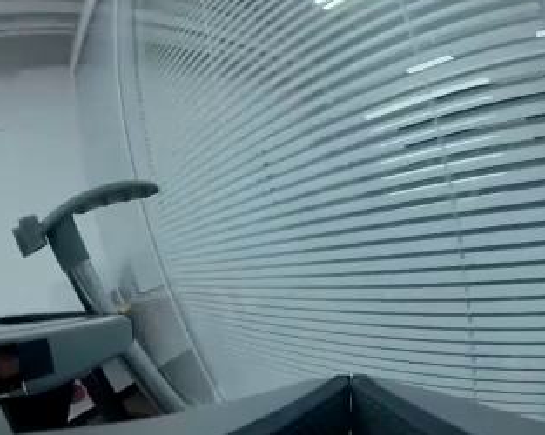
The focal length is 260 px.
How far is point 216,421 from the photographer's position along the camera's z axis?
0.068m

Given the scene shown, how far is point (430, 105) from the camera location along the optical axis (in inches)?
9.04

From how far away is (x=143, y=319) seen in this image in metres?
1.284

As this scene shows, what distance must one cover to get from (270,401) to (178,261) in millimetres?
745

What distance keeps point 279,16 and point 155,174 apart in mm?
547

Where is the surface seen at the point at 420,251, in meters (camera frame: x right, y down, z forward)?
(0.166, 0.036, 0.264)

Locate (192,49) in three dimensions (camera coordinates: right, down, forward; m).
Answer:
(-0.179, -0.343, 0.526)

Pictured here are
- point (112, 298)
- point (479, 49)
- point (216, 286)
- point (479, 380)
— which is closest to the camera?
point (479, 49)

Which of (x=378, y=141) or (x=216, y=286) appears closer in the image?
(x=378, y=141)

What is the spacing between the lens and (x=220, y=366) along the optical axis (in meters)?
0.767

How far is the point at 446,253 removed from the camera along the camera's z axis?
241 mm

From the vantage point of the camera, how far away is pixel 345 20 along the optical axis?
280mm

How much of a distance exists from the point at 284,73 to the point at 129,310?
1.529 meters

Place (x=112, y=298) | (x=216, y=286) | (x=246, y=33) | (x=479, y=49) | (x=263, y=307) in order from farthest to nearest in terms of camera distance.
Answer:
(x=112, y=298) → (x=216, y=286) → (x=263, y=307) → (x=246, y=33) → (x=479, y=49)

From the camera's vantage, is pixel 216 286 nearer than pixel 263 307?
No

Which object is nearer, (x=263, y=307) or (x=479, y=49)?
(x=479, y=49)

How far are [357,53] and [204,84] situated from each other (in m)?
0.330

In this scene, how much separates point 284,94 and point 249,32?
0.457 feet

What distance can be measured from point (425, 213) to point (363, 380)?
0.743 feet

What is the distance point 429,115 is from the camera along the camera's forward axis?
0.233m

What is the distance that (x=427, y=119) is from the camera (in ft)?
0.771

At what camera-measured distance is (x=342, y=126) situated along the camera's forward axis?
12.29 inches

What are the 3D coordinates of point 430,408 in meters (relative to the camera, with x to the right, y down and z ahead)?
(0.046, 0.059, 0.058)
